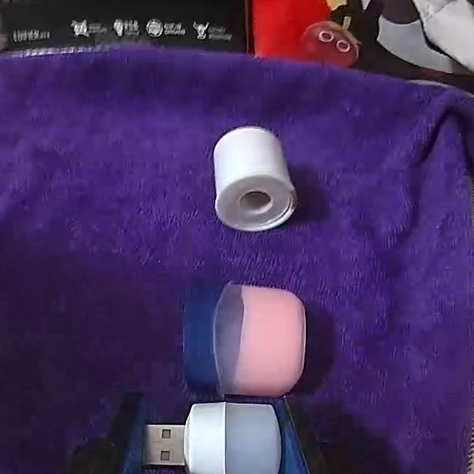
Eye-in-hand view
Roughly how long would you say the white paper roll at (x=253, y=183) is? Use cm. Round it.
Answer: 4cm
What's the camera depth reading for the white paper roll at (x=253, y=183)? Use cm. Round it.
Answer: 15cm
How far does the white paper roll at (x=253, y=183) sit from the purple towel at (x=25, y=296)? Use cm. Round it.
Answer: 10cm
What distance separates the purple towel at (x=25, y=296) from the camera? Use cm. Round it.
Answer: 16cm
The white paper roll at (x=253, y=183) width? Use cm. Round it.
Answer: 3cm
